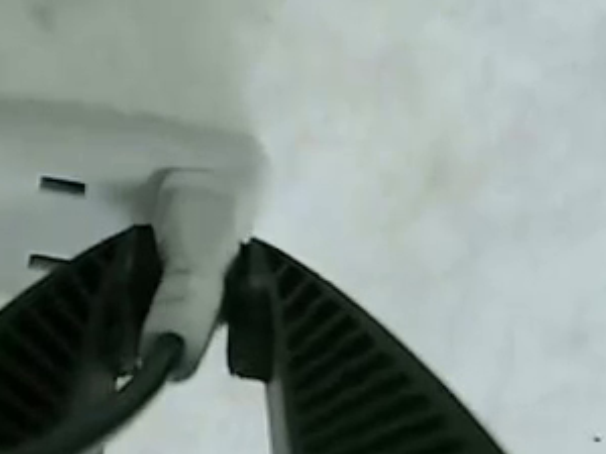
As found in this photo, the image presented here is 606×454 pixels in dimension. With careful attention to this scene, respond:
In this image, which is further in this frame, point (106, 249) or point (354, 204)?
point (354, 204)

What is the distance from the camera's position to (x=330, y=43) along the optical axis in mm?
141

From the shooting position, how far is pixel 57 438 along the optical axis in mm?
92

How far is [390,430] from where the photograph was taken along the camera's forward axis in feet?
0.32

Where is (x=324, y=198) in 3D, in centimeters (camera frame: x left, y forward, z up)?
(-0.3, 15.1, 0.5)

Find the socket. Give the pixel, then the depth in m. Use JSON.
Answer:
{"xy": [53, 194], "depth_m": 0.137}

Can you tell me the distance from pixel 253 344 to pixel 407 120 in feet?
0.16

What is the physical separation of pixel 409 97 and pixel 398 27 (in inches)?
0.45

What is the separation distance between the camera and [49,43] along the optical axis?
13.6 centimetres

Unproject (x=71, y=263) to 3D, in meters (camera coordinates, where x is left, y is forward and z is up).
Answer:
(0.031, 0.122, -0.005)

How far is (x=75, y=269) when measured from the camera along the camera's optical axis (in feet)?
0.40

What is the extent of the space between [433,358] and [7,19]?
0.299ft

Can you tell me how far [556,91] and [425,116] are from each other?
21mm

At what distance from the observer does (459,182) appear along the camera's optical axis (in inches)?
6.01

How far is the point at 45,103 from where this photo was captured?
0.457ft

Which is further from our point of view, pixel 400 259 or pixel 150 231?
pixel 400 259

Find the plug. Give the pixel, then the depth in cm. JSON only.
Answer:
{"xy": [192, 210], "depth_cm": 13.1}

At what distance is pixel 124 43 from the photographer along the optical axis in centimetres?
13.7

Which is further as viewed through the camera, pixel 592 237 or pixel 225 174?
pixel 592 237
